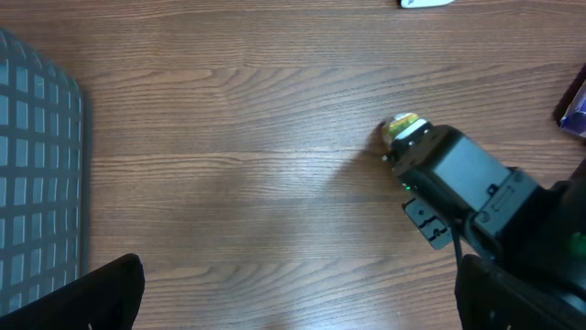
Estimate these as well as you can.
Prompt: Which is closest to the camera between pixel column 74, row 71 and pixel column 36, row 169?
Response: That's pixel column 36, row 169.

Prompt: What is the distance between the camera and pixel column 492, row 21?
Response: 45.8 cm from the camera.

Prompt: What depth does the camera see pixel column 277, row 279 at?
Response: 42.7 cm from the camera.

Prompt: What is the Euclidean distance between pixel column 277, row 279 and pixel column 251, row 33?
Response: Approximately 36.2 cm.

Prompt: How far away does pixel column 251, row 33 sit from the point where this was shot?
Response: Somewhere near 44.1 cm.

